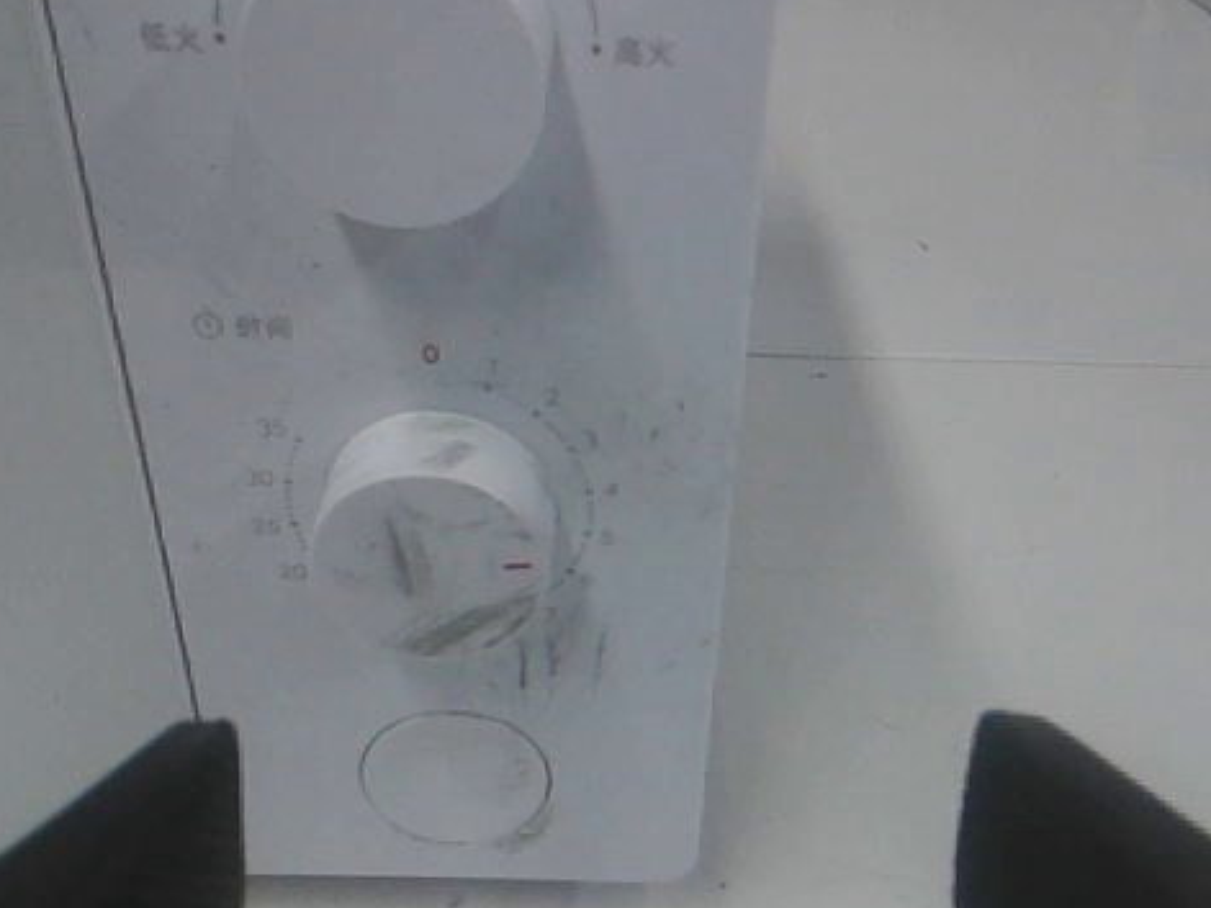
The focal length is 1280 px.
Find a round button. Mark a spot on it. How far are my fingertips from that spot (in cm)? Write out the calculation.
Where the fingertips would meet: at (603, 808), depth ≈ 12.0 cm
Round button: at (453, 778), depth ≈ 24.0 cm
Ahead = object depth - fingertip depth = 24.0 - 12.0 = 12.0 cm
Right of the fingertips ≈ -2.8 cm
Down from the fingertips ≈ 2.6 cm
Total distance = √(ahead² + right² + down²) = √(12.0² + (-2.8)² + 2.6²) = 12.6 cm
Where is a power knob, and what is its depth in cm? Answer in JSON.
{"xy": [386, 50], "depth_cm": 15.1}
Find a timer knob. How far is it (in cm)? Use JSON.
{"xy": [428, 531], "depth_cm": 18.9}
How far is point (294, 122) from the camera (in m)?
0.157
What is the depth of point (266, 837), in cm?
25.0
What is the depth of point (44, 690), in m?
0.231
